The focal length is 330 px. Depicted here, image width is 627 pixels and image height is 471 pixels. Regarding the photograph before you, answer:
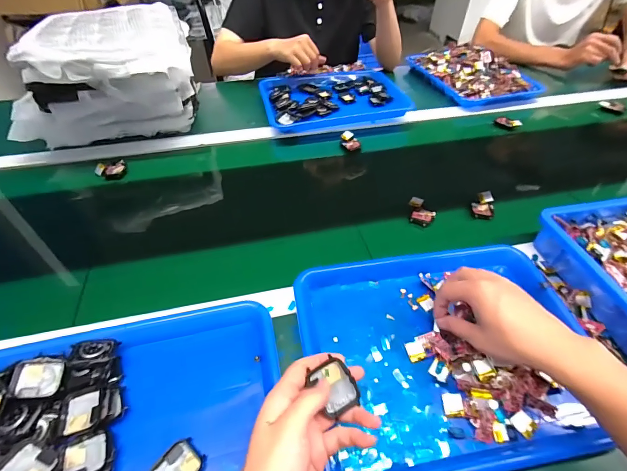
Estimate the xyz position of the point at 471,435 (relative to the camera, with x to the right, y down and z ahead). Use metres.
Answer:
(0.160, 0.202, 0.337)

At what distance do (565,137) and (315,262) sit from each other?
107.4 centimetres

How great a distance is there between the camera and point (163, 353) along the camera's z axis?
387 millimetres

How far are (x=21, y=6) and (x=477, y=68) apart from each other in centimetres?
181.6

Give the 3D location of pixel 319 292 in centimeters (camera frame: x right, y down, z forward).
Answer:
(0.8, 7.6, 44.4)

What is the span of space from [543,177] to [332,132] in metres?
0.945

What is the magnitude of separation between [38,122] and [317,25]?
73.5 cm

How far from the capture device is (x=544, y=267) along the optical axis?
0.485 metres

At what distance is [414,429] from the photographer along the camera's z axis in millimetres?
342

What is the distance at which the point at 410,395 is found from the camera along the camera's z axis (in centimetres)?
36.3

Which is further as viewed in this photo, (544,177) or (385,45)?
(544,177)

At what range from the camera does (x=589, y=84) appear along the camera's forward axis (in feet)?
3.079

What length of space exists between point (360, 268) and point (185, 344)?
0.249 meters

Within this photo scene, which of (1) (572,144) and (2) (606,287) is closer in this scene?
(2) (606,287)

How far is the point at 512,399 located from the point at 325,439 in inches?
7.93

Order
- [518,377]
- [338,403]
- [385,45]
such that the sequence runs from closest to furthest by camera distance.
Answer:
[338,403] < [518,377] < [385,45]

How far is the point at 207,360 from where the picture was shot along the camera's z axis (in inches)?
15.34

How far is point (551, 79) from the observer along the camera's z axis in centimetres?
89.8

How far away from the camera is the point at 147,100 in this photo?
63.6cm

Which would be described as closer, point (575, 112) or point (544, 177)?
point (575, 112)

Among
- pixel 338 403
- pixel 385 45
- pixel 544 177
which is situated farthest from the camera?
pixel 544 177

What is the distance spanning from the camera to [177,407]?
0.365 metres

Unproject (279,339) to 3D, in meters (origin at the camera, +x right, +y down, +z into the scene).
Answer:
(-0.042, 0.127, 0.407)
